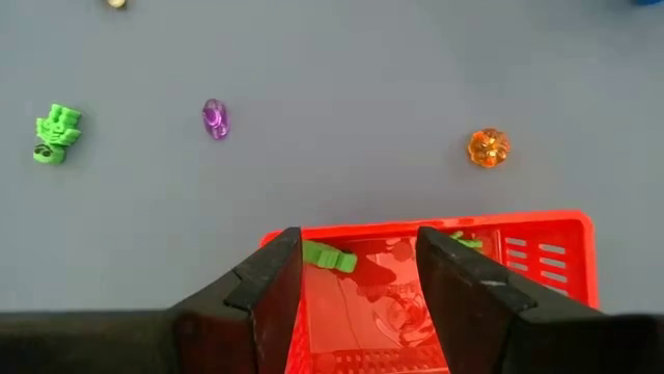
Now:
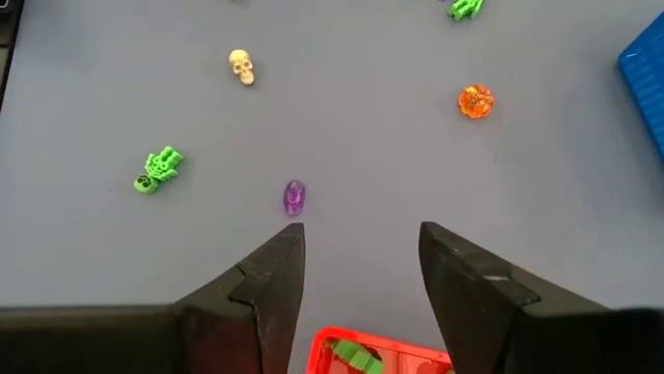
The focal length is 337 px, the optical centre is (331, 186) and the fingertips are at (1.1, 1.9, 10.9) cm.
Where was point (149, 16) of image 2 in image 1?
out of view
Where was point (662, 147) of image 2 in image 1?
out of view
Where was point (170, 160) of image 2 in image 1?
[64, 119]
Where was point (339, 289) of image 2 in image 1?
[294, 197]
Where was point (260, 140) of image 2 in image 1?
[158, 67]
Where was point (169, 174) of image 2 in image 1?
[69, 135]
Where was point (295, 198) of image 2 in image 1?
[215, 119]
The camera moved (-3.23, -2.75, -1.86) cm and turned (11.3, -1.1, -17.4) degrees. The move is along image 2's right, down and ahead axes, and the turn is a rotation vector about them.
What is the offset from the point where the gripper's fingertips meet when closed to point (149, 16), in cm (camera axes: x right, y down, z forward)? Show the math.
Same point in image 1: out of view, so can't triangulate
Depth ≈ 25.6 cm
Right of the camera ≈ -13.9 cm
Down from the camera ≈ -13.1 cm
From the fingertips = (right, down, depth) − fingertips = (-13.9, -13.1, 25.6) − (1.1, 1.9, 10.9) = (-15.0, -15.0, 14.7) cm
Between the fingers? no
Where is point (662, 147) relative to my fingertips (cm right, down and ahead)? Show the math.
Same point in image 1: out of view, so can't triangulate
Depth ≈ 24.0 cm
Right of the camera ≈ 23.9 cm
Down from the camera ≈ -2.8 cm
From the fingertips = (right, down, depth) − fingertips = (23.9, -2.8, 24.0) − (1.1, 1.9, 10.9) = (22.8, -4.7, 13.1) cm
Between the fingers? no
